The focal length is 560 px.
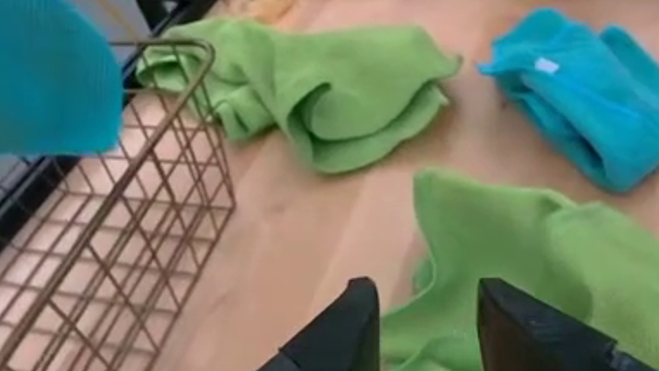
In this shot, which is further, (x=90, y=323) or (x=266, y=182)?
(x=266, y=182)

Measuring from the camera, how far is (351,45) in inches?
18.82

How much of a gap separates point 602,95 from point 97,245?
1.181 ft

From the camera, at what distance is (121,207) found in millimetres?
435

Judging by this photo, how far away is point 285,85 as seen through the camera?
1.349 feet

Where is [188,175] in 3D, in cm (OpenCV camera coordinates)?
(-10.7, -0.7, 44.3)

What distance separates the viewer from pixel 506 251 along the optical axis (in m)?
0.271

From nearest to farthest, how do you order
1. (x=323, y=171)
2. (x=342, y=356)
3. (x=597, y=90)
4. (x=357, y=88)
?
(x=342, y=356) < (x=597, y=90) < (x=323, y=171) < (x=357, y=88)

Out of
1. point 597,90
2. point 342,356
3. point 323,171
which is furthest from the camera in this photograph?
point 323,171

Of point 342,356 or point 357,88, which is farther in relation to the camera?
point 357,88

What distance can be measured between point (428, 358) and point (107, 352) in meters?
0.200

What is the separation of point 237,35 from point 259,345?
0.896 ft

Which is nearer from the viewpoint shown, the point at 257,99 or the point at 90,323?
the point at 90,323

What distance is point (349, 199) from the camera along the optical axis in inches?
15.27

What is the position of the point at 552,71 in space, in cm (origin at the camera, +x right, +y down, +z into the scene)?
(14.6, -7.4, 35.7)

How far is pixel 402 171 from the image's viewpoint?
0.394 m

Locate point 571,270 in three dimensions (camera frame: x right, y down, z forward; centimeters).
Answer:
(9.4, 3.3, 20.9)

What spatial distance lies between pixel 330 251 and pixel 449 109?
0.501ft

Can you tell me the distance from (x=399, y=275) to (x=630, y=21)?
30.7 cm

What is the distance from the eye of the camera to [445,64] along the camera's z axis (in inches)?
16.51

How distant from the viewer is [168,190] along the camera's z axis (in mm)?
411

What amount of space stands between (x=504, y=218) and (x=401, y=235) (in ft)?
0.322

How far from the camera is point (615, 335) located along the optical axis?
20.5 centimetres
